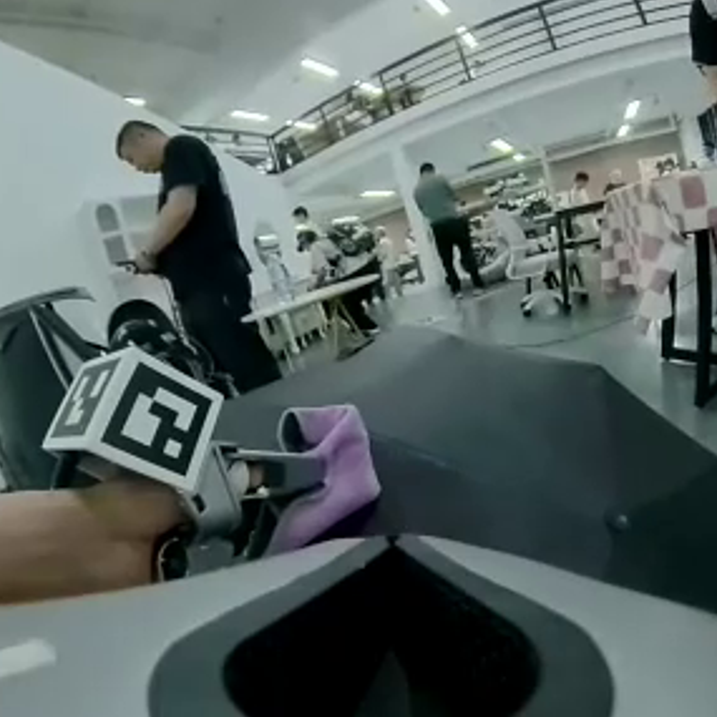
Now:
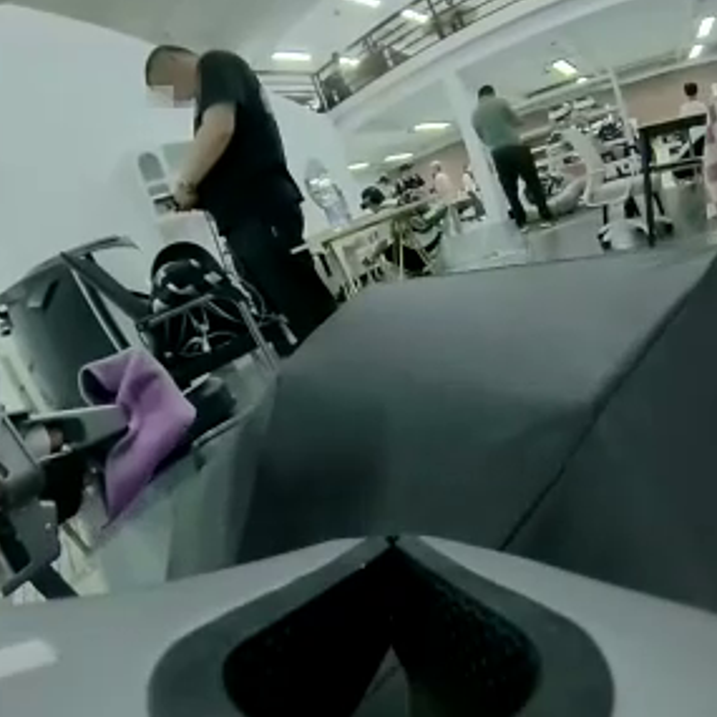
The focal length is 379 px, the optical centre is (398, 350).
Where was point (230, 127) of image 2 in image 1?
[191, 206]
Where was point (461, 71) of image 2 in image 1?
[407, 146]
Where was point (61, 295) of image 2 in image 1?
[21, 340]
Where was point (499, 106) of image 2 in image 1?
[438, 183]
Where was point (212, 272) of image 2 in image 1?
[167, 333]
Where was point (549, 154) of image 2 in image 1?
[484, 226]
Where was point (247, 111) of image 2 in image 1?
[207, 193]
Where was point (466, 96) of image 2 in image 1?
[409, 170]
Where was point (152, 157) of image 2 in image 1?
[109, 208]
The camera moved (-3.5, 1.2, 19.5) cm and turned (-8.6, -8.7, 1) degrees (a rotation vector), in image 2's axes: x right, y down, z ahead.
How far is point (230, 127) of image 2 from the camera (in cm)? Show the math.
Same point in image 1: (191, 206)
Lens distortion: too large to triangulate
Depth by eye ~ 103.7 cm
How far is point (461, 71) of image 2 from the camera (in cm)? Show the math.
Same point in image 1: (407, 146)
Lens distortion: too large to triangulate
Depth by eye ~ 467.6 cm
